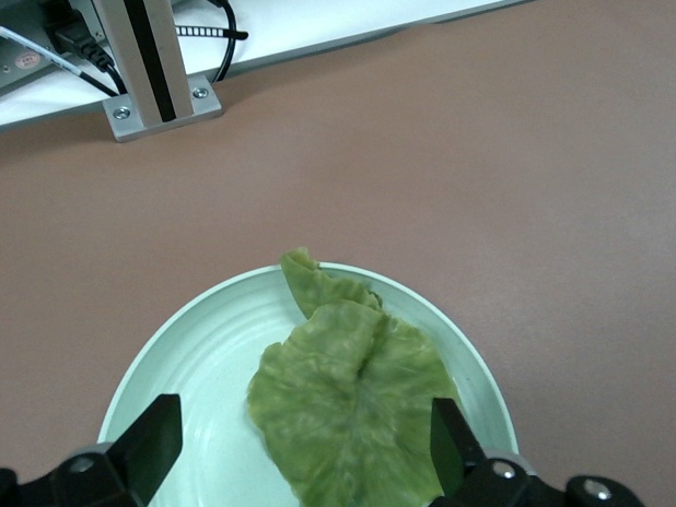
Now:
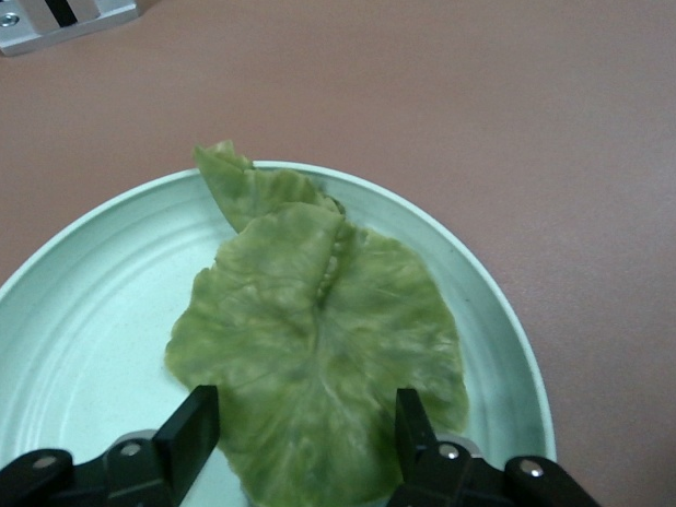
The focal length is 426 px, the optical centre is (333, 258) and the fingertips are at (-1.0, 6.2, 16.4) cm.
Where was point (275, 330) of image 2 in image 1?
[325, 392]
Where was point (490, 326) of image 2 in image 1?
[482, 400]
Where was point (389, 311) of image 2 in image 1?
[409, 382]
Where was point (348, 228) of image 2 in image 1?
[384, 316]
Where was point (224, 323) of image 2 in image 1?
[288, 384]
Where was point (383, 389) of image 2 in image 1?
[404, 439]
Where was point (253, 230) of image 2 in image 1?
[317, 318]
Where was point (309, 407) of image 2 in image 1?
[350, 450]
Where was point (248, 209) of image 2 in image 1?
[314, 298]
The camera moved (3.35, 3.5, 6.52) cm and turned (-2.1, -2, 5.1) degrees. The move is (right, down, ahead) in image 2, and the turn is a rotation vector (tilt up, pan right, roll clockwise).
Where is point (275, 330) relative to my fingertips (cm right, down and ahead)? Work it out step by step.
Same point in image 1: (325, 392)
Lens distortion: small
With the camera's turn undone = (325, 392) rotated by (2.1, 2, -5.1) degrees = (351, 375)
Shift in x = 351 - 275 = 76 px
Pixels from centre = 351 - 333 = 18 px
Depth = (focal length * move right - pixels from centre * move ahead) / shift = (426 * 3.35 - 18 * 6.52) / 76 = (1427.1 - 117.36) / 76 = 1309.74 / 76 = 17.2 cm
Right of the camera = (x - centre x) * depth / focal length = (275 - 333) * 17.2 / 426 = -2.3 cm
Down from the camera = (y - centre y) * depth / focal length = (330 - 258) * 17.2 / 426 = 2.9 cm
From the fingertips = (right, down, depth) - fingertips = (-2.3, 2.9, 17.2) - (-1.0, 6.2, 16.4) = (-1.3, -3.3, 0.8) cm
Is that point where the fingertips would close? no
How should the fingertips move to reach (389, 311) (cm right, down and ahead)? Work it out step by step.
Same point in image 1: (409, 382)
Lens distortion: small
With the camera's turn undone = (409, 382) rotated by (2.1, 2, -5.1) degrees = (434, 358)
Shift in y = 358 - 311 = 47 px
Pixels from centre = 358 - 258 = 100 px
Depth = (focal length * move down - pixels from centre * move ahead) / shift = (426 * 3.5 - 100 * 6.52) / 47 = (1491 - 652) / 47 = 839 / 47 = 17.9 cm
Right of the camera = (x - centre x) * depth / focal length = (389 - 333) * 17.9 / 426 = 2.4 cm
Down from the camera = (y - centre y) * depth / focal length = (311 - 258) * 17.9 / 426 = 2.2 cm
From the fingertips = (right, down, depth) - fingertips = (2.4, 2.2, 17.9) - (-1.0, 6.2, 16.4) = (3.4, -4.0, 1.5) cm
Is that point where the fingertips would close? no
